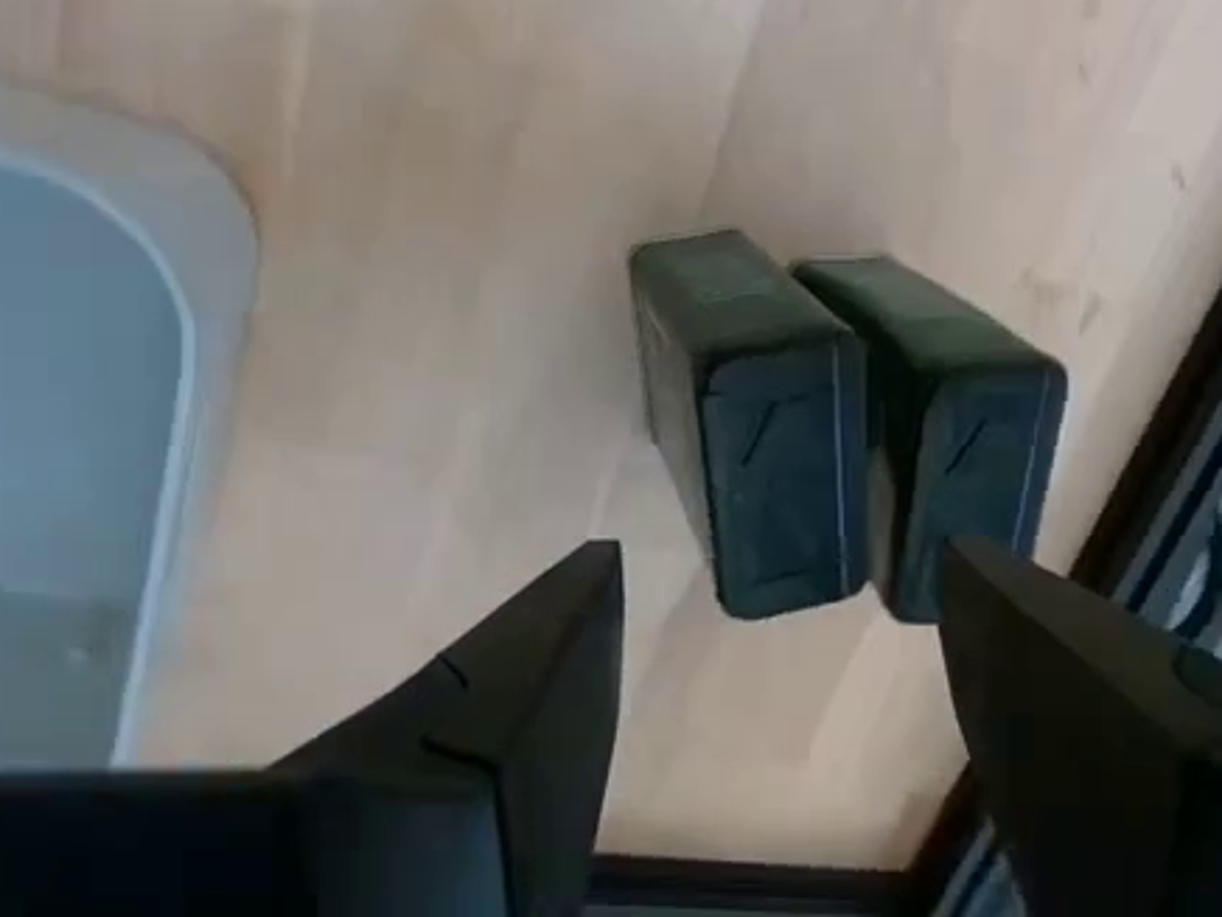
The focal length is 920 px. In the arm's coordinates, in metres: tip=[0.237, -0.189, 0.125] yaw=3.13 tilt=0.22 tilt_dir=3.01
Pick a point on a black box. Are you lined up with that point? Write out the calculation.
Black box: at (746, 351)
Where the gripper would land: (661, 383)
Offset right in the picture ≈ 0.012 m
Offset up in the picture ≈ 0.009 m
Picture right, in the arm's axes = (cos(yaw), sin(yaw)) = (cos(3.13), sin(3.13)) = (-1.000, 0.012)
Picture up, in the arm's axes = (-sin(yaw), cos(yaw)) = (-0.012, -1.000)
Move = offset right × picture right + offset up × picture up = 0.012 × (-1.000, 0.012) + 0.009 × (-0.012, -1.000) = (-0.012, -0.009) m
Goal = tip + move = (0.237, -0.189) + (-0.012, -0.009) = (0.225, -0.198) m
Distance to move = √((-0.012)² + (-0.009)²) = 0.015 m
Lined up (within 0.02 m)? 0.015 < 0.02, so yes
